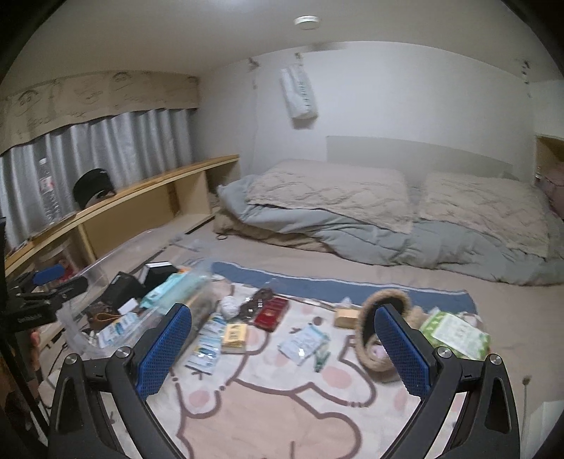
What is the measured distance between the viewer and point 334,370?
0.371m

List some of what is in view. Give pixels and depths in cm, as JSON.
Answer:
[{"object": "dark red box", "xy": [271, 314], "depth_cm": 50.3}, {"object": "yellow box", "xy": [234, 338], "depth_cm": 44.4}, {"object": "blanket", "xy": [282, 406], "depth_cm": 31.0}]

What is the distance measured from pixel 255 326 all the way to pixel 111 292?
0.367 metres

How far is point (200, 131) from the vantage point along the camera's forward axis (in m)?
1.309

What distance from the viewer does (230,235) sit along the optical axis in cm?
97.9

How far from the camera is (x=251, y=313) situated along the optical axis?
527mm

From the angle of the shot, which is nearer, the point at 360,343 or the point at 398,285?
the point at 360,343

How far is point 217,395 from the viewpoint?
0.329 m

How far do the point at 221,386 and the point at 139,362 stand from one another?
0.381 metres

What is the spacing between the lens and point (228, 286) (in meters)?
0.621

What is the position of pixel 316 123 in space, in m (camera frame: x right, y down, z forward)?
(0.177, -0.649, 1.046)

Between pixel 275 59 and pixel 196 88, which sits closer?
pixel 275 59

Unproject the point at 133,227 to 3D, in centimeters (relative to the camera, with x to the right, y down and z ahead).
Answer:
(-77.1, -7.6, 92.0)

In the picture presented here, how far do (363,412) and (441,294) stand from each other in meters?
0.417

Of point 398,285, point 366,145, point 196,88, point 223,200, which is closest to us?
point 398,285

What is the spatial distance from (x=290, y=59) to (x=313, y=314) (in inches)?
49.67

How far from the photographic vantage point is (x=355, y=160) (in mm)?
1060

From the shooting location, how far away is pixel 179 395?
0.319m
